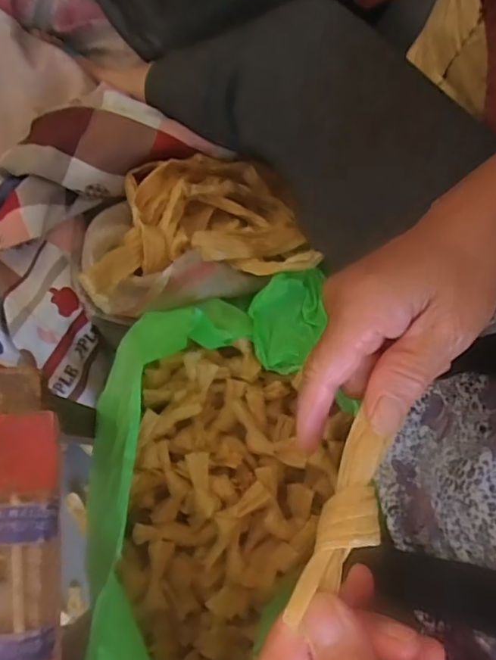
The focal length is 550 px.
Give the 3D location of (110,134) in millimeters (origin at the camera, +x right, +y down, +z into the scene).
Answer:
(-163, -233, 630)

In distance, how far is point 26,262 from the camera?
0.605 m

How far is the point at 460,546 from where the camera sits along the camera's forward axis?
1.036 feet

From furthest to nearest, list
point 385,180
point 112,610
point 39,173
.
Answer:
1. point 39,173
2. point 385,180
3. point 112,610

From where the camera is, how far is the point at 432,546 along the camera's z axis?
37.6 centimetres

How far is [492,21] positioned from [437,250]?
1.169ft

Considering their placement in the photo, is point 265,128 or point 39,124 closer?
point 265,128

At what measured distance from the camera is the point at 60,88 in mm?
703

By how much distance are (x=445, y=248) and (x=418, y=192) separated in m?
0.215

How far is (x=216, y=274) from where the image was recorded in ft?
1.844

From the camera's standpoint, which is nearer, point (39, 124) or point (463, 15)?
point (463, 15)

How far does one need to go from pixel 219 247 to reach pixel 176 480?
0.761 ft

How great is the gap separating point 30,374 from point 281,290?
26.7 cm

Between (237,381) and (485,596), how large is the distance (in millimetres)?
289

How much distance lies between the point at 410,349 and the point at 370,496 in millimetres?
66

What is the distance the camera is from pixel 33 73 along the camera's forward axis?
711 millimetres

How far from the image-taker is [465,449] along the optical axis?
31.2cm

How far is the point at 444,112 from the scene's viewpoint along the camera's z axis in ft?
1.451

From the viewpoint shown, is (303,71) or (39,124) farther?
(39,124)

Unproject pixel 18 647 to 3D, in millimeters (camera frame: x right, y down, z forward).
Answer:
(-104, 143, 253)

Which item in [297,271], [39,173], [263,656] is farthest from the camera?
[39,173]

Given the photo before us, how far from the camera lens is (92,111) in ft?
1.999

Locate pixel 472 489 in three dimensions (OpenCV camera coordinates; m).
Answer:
(0.117, 0.083, 0.302)
